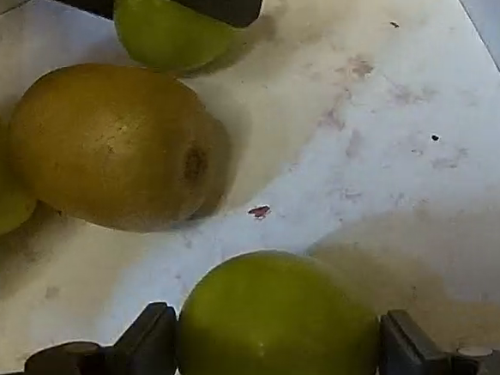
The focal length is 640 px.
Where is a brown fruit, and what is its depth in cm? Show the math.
Location: (112, 145)
Opposite edges: (100, 224), (126, 66)
Apparent span = √((126 − 100)² + (224 − 66)²) = 160 px
True span ≈ 4.8 cm
Depth = focal length × true span / apparent span = 640 × 4.8 / 160 = 19.2 cm
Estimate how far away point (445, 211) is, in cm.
19.4
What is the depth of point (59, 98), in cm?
18.7
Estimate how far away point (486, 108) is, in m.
0.207
